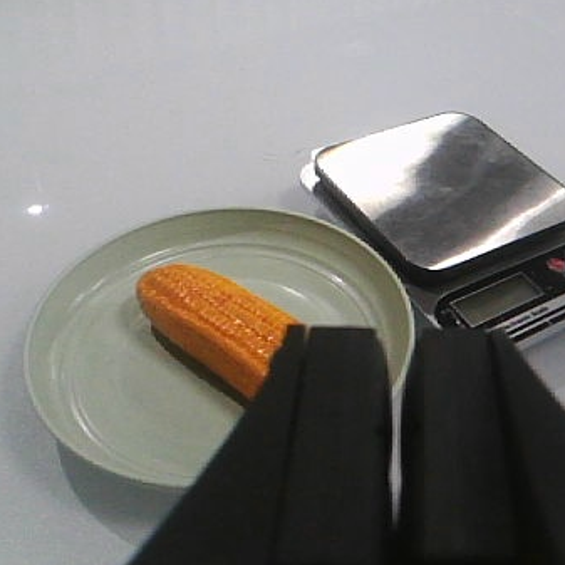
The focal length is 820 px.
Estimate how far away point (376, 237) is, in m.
0.49
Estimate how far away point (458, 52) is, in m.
0.78
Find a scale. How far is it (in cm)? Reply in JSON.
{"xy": [473, 223], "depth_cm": 50.1}
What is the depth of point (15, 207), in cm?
54.7
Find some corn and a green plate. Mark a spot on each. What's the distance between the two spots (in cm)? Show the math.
Corn: pixel (232, 331), depth ≈ 40.8 cm
Green plate: pixel (134, 411), depth ≈ 40.5 cm
Difference in the image plane ≈ 6.1 cm
Depth difference = 40.8 − 40.5 = 0.3 cm
Total distance = √(difference in the image plane² + depth difference²) = √(6.1² + 0.3²) = 6.1 cm
